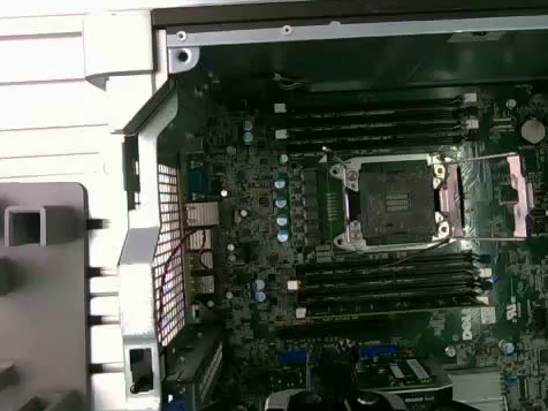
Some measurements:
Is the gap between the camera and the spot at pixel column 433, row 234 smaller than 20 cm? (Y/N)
N.
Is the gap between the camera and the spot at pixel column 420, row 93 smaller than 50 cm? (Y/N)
Y.
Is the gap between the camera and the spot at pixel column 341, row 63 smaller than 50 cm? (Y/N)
Y.
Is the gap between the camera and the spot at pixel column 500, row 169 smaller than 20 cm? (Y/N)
N.
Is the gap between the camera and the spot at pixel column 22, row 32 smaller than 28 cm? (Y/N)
N.
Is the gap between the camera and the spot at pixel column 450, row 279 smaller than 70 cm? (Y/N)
Y.
